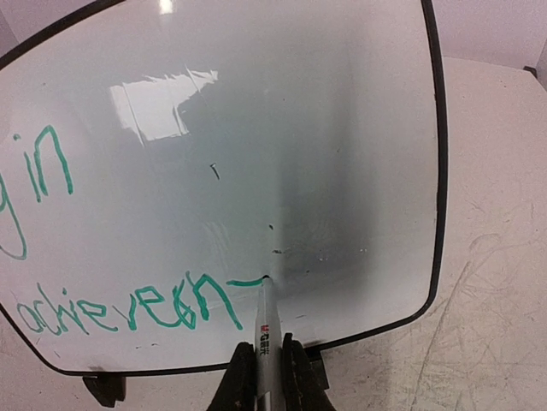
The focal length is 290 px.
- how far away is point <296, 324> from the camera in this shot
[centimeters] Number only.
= 16.1
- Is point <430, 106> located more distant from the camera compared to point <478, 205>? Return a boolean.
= False
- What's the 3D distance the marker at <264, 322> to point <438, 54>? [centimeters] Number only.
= 13.9
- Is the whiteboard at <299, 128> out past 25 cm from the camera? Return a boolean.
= False
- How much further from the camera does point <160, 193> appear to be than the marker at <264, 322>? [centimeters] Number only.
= 2.2
